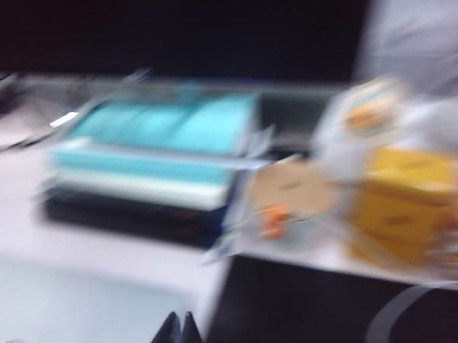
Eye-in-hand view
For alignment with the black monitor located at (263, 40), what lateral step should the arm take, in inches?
Right 2.0 inches.
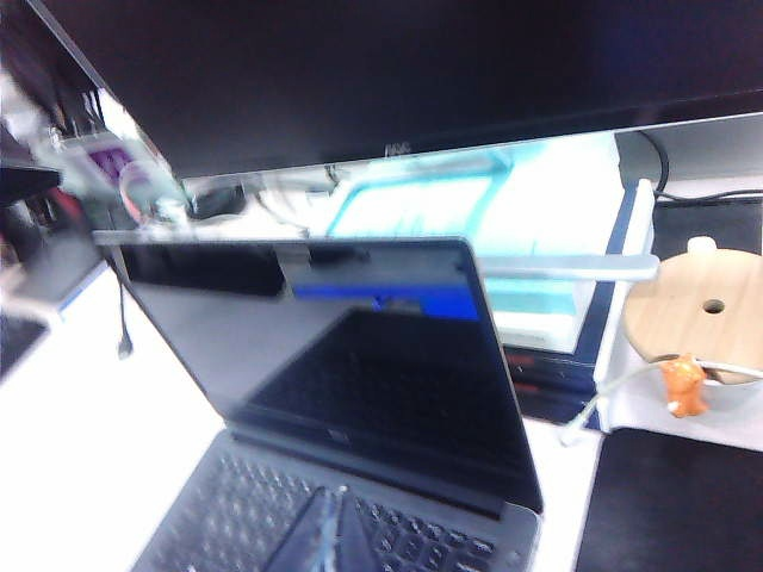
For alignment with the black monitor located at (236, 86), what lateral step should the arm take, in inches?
Left 4.6 inches.
